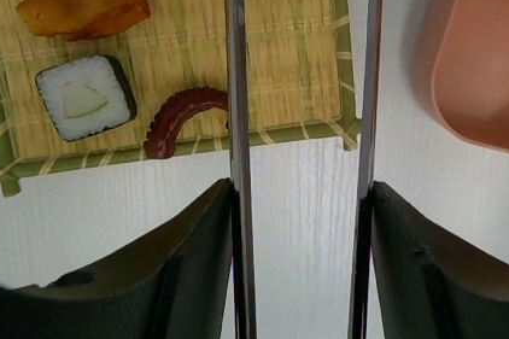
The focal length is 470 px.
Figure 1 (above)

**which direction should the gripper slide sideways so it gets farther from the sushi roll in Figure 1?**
Right

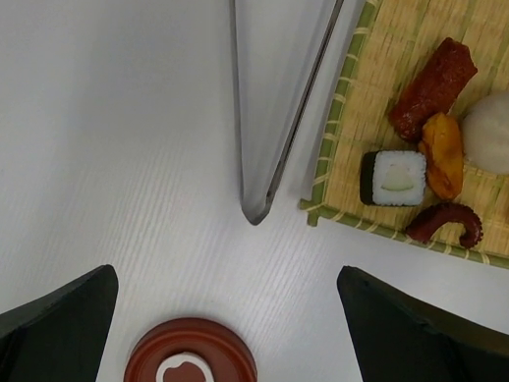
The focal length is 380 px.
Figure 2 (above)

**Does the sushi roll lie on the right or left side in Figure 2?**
Right

